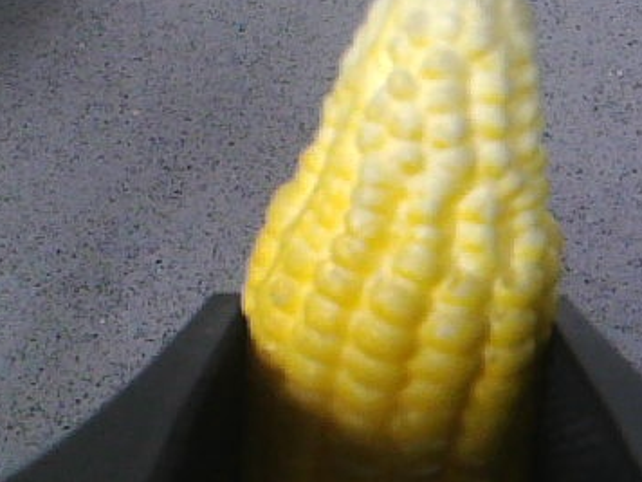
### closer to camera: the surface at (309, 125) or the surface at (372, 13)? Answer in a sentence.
The surface at (372, 13) is closer.

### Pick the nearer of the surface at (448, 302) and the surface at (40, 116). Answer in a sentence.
The surface at (448, 302) is in front.

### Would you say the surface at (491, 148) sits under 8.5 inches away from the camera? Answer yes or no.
yes

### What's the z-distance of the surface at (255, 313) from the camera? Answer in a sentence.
I'd say 4.4 inches.

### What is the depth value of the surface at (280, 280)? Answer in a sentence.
The depth is 4.2 inches.

